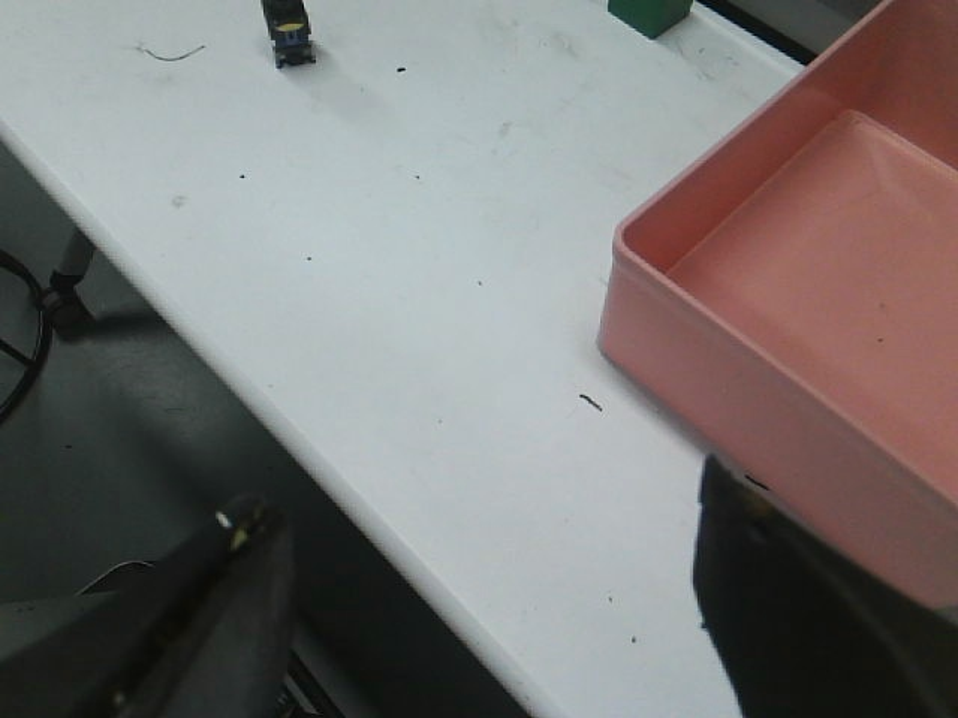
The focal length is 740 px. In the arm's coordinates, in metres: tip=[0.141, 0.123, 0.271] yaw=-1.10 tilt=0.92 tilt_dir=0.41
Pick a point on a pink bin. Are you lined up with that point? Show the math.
Pink bin: at (783, 298)
Going straight down, the gripper lands at: (450, 716)
Error right in the picture ≈ 0.203 m
Error up in the picture ≈ 0.229 m
Picture right, in the arm's axes = (cos(yaw), sin(yaw)) = (cos(-1.10), sin(-1.10)) = (0.454, -0.891)
Picture up, in the arm's axes = (-sin(yaw), cos(yaw)) = (0.891, 0.454)
Move = error right × picture right + error up × picture up = 0.203 × (0.454, -0.891) + 0.229 × (0.891, 0.454) = (0.296, -0.077) m
Goal = tip + move = (0.141, 0.123) + (0.296, -0.077) = (0.437, 0.046) m
Distance to move = √(0.296² + (-0.077)²) = 0.306 m
Lined up (within 0.02 m)? 0.306 ≥ 0.02, so no
